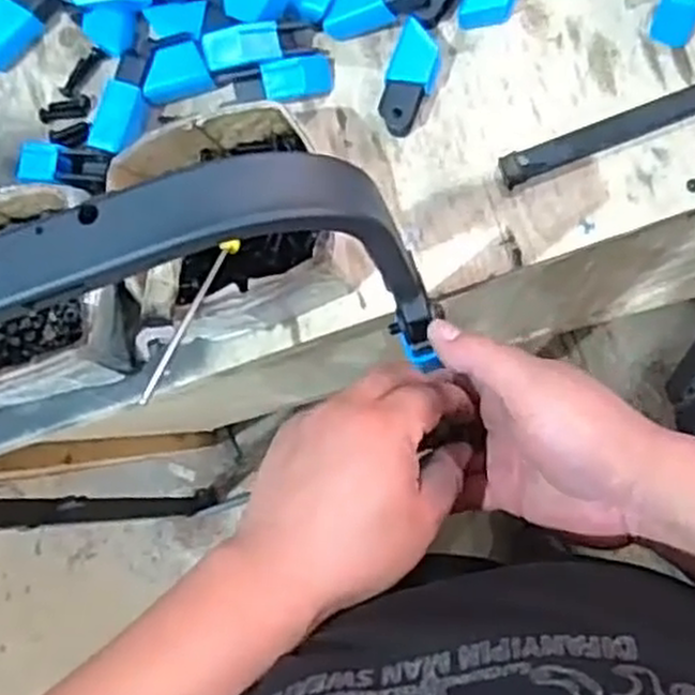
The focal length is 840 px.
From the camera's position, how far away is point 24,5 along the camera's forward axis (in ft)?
2.256

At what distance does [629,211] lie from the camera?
62.0cm

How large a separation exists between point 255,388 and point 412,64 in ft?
1.402

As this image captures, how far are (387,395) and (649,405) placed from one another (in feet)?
3.370

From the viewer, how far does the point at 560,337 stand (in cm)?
138.2

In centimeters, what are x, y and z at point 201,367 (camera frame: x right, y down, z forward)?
(-11.1, 1.5, 65.5)

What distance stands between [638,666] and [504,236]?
393mm

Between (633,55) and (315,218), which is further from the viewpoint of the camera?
(633,55)

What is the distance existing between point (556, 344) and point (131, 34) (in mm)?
913

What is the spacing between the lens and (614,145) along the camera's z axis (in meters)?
0.625

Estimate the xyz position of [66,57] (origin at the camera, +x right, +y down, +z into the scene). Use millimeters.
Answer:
(-234, -244, 709)

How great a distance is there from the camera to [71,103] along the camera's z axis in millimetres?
694

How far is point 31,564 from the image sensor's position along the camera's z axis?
148.7 cm

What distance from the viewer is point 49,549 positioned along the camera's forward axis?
1.463 meters

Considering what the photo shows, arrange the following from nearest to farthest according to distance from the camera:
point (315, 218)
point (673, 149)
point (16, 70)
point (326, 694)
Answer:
point (326, 694) < point (315, 218) < point (673, 149) < point (16, 70)

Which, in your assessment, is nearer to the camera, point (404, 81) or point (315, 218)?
point (315, 218)

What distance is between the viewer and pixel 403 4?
2.067 ft

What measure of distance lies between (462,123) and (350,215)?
0.305 m

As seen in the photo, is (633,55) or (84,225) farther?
(633,55)

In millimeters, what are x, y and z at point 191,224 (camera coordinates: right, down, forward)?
(-63, -50, 344)

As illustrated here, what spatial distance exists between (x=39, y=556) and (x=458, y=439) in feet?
3.927

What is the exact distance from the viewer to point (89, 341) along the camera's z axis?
592mm

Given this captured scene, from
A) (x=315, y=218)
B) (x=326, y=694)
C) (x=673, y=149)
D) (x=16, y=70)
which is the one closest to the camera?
(x=326, y=694)
